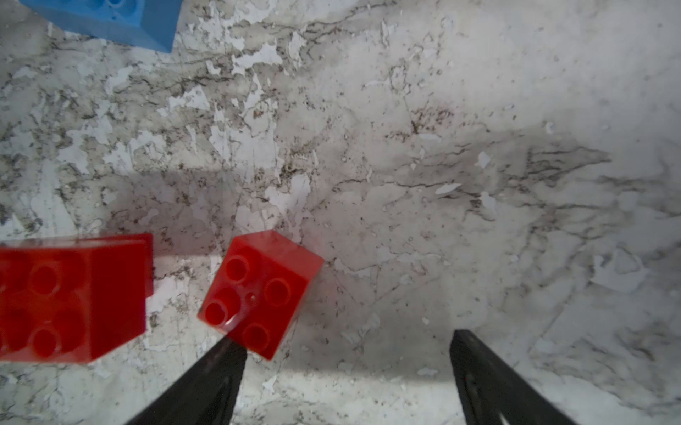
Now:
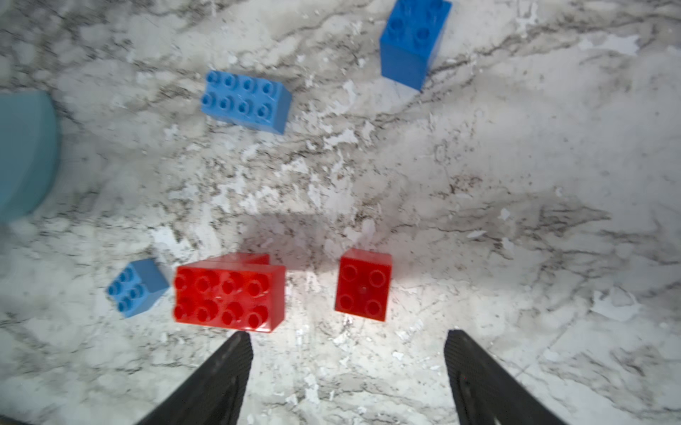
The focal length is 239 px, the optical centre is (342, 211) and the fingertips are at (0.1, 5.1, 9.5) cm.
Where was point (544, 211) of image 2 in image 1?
[532, 154]
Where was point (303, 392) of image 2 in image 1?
out of view
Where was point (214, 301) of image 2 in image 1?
out of view
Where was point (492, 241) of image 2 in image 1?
[468, 197]
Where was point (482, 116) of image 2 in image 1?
[451, 26]
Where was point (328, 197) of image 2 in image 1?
[240, 144]
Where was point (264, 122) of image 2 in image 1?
[123, 16]
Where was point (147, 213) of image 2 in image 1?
out of view
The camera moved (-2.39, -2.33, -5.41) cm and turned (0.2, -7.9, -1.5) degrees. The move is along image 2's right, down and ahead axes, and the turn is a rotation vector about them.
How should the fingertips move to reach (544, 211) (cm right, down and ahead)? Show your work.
Match in image 1: (532, 154)
Lens distortion: small
Corrected for the turn = (532, 154) rotated by (-0.2, 7.9, 1.5) degrees = (594, 153)
Shift in y = 153 - 211 = -58 px
Pixels from centre = 153 - 211 = -58 px
Depth = (focal length · move down - pixels from centre · move ahead) / shift = (239 · (-2.33) - (-58) · (-5.41)) / (-58) = (-556.87 - 313.78) / (-58) = -870.65 / (-58) = 15.0 cm
Right of the camera = (x - centre x) · depth / focal length = (544 - 342) · 15.0 / 239 = 12.7 cm
Down from the camera = (y - centre y) · depth / focal length = (211 - 211) · 15.0 / 239 = 0.0 cm
Offset = (right, down, depth) - fingertips = (12.7, 0.0, 15.0) - (0.1, 5.1, 9.5) = (12.6, -5.1, 5.5) cm
If I closed now, would that point be between the fingertips? no
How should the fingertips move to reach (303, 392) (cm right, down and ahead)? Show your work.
Match in image 1: out of view, so can't triangulate
Depth by eye ≈ 18.7 cm
Right of the camera ≈ -3.0 cm
Down from the camera ≈ 13.2 cm
Offset = (right, down, depth) - fingertips = (-3.0, 13.2, 18.7) - (0.1, 5.1, 9.5) = (-3.1, 8.1, 9.2) cm
If I closed now, would that point be between the fingertips? no
